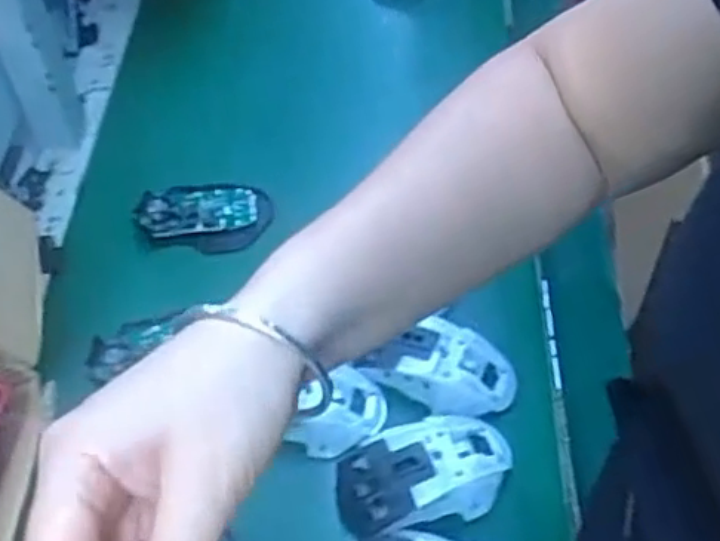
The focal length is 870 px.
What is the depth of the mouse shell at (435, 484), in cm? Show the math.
Edges: (334, 486), (513, 459)
True size ≈ 11.8 cm
Size in the image = √((513 - 334)² + (486 - 459)²) = 181 px
Depth = focal length × true size / size in the image = 870 × 11.8 / 181 = 56.7 cm
